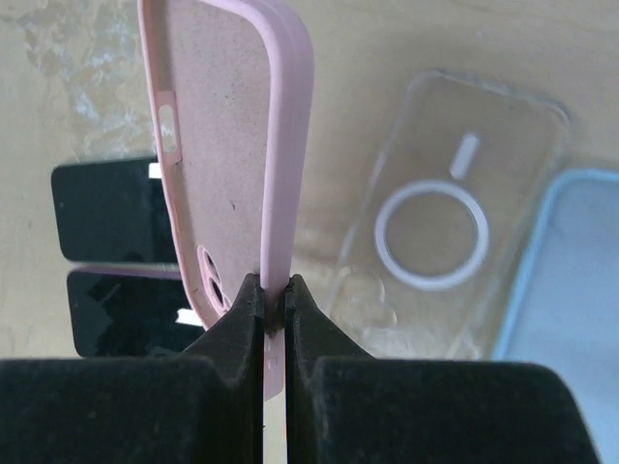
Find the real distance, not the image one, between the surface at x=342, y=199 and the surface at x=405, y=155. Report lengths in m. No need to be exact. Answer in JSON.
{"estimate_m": 0.04}
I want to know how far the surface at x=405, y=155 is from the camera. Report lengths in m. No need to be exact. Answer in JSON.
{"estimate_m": 0.22}
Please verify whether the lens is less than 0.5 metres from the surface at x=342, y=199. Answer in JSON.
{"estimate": true}
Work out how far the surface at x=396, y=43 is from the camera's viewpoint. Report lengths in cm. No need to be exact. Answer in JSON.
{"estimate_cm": 21}
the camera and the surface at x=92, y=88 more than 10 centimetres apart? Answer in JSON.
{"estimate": true}
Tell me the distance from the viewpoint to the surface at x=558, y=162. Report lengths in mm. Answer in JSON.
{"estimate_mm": 197}
